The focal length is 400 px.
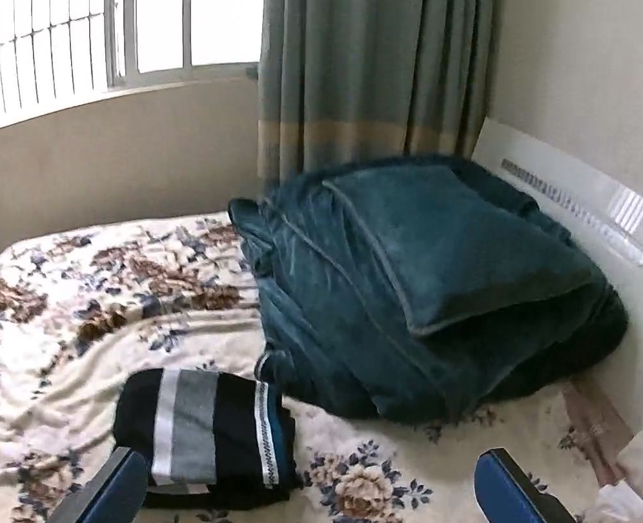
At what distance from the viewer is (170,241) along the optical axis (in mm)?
1164

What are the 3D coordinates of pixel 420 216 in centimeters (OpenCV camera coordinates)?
(18.6, -8.9, 74.2)

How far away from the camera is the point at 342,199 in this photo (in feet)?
3.011

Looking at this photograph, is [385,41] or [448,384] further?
[385,41]

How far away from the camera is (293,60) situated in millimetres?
1258

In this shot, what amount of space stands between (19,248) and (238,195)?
91.1 cm

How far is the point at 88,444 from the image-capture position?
0.552 meters

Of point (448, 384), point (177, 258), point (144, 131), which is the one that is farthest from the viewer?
point (144, 131)

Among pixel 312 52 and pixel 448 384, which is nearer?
pixel 448 384

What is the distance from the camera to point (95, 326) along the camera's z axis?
0.814m

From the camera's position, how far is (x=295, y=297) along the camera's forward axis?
0.778m

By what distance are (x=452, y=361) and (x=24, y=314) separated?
1.051 m

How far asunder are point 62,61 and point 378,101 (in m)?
1.334

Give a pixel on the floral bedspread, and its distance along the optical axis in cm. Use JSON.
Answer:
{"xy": [55, 351], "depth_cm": 74.3}

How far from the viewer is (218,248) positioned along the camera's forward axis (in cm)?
112.0

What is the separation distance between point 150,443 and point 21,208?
1.473m

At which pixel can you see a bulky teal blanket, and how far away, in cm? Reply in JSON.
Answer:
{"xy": [416, 293], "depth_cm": 59.6}

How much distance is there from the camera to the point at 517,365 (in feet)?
2.227

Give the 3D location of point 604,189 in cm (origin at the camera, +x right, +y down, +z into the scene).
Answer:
(70.7, -21.8, 81.6)
